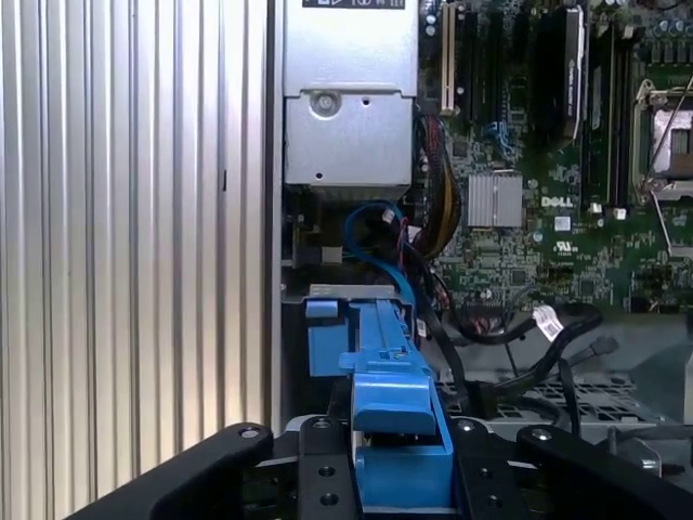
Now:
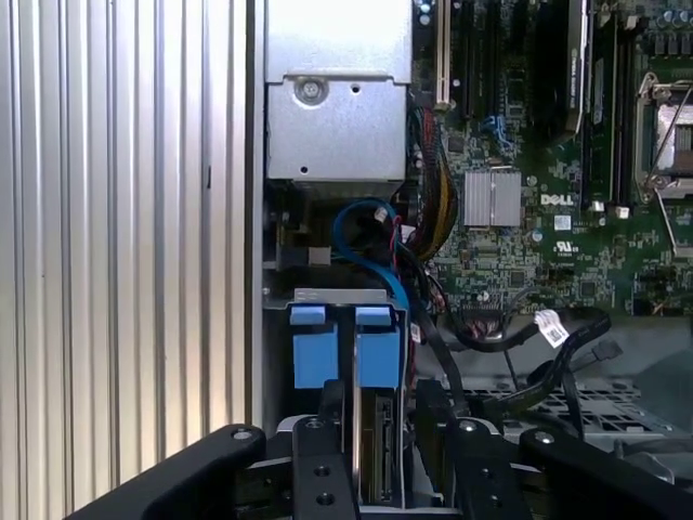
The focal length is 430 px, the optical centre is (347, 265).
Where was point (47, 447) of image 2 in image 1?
[72, 436]
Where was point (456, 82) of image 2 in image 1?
[460, 90]
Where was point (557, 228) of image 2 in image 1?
[557, 228]
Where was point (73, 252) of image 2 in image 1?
[96, 252]
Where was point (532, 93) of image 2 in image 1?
[532, 100]
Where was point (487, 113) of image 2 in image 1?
[490, 119]
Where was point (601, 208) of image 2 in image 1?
[599, 210]
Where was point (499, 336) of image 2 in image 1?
[501, 332]
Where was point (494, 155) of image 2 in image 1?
[496, 159]
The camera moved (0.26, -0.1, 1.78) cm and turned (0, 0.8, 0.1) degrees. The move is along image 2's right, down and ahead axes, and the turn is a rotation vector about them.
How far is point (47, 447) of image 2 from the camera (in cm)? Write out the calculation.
In image 1: (72, 436)
Lens distortion: small
Corrected for the turn = (72, 436) rotated by (0, -0.8, -0.1) degrees = (64, 438)
Disparity in x = 64 - 47 = 17 px
Pixels from centre = 64 - 347 = -283 px
Depth = (focal length · move right - pixels from centre · move ahead) / disparity = (430 · 0.26 - (-283) · 1.78) / 17 = (111.8 - (-503.74)) / 17 = 615.54 / 17 = 36.2 cm
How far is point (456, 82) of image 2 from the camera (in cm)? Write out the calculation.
In image 1: (460, 90)
Lens distortion: small
Corrected for the turn = (460, 90) rotated by (0, -0.8, -0.1) degrees = (453, 90)
Disparity in y = 90 - 82 = 8 px, too small to triangulate
Depth ≈ 32.7 cm
